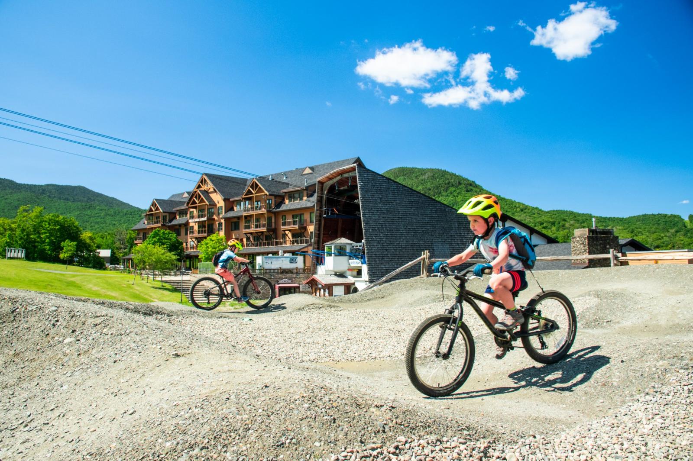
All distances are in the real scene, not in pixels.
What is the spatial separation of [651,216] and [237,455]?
234 ft

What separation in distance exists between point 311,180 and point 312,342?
51.9 m

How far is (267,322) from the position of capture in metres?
9.84

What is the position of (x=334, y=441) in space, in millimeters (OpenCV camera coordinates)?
(-86, 1516, 2906)

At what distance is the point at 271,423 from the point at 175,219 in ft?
258

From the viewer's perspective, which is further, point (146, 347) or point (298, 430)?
point (146, 347)

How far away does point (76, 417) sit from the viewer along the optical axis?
152 inches

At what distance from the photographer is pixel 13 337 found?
6152mm

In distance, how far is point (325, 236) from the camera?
31.2 metres

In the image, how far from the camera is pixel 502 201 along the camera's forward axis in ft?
220

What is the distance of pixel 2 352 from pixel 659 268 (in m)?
17.0

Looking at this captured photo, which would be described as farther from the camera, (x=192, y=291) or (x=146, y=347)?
(x=192, y=291)

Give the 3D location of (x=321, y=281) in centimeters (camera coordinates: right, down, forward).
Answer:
(-179, 359, 2864)

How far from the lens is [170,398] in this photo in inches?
142

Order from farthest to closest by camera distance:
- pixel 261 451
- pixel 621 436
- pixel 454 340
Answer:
pixel 454 340
pixel 621 436
pixel 261 451

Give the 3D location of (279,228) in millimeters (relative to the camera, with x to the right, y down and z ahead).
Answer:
(-9515, -245, 57125)

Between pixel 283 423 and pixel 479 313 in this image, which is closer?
pixel 283 423

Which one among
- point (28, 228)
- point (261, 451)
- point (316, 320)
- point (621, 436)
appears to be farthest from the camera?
point (28, 228)

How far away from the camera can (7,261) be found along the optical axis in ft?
133

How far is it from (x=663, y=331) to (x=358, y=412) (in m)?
5.89

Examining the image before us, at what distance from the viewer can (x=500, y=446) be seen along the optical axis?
3.12m

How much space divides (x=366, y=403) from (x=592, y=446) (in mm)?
1845

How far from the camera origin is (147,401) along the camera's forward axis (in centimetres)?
367
